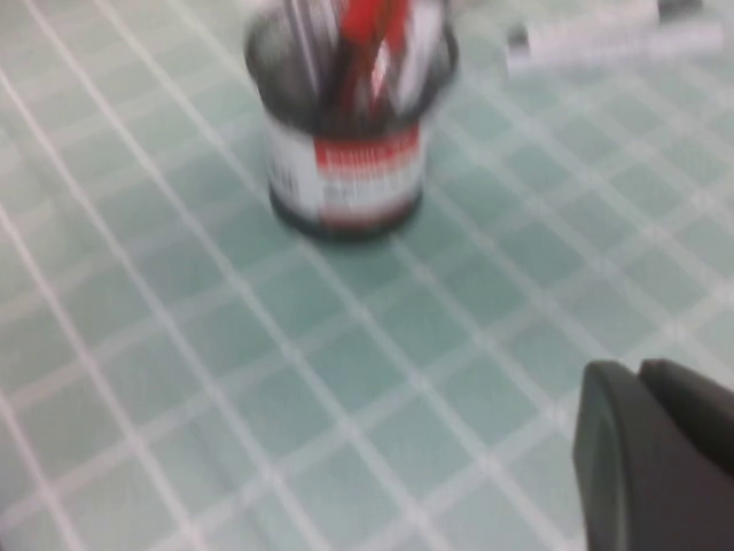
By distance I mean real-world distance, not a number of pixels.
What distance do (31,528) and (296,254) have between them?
16.5 centimetres

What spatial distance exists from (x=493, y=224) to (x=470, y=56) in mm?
129

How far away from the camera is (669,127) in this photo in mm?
400

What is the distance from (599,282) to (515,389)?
0.245 ft

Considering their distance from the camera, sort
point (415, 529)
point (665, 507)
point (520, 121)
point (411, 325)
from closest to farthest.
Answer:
point (665, 507), point (415, 529), point (411, 325), point (520, 121)

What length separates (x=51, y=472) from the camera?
0.949 feet

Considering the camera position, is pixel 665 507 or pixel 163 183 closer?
pixel 665 507

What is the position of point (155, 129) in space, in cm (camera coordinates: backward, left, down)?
(-39.0, 11.3, -8.6)

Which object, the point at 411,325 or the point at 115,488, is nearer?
the point at 115,488

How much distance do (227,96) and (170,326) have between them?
0.497 ft

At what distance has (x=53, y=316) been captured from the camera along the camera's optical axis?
12.88 inches

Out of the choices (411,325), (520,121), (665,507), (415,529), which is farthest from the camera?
(520,121)

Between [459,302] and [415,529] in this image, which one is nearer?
[415,529]

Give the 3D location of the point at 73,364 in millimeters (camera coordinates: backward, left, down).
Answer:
(-315, 128, 37)

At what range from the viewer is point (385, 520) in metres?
0.282

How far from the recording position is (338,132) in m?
0.289

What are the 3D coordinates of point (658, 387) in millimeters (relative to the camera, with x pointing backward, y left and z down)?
(-97, -42, 14)

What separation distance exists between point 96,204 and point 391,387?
181mm

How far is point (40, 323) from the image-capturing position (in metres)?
0.325

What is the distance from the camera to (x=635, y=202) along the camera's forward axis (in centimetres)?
37.1

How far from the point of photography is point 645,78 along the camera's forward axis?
0.421 meters

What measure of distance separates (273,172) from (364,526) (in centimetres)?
16.7

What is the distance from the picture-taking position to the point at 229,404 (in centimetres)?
30.6
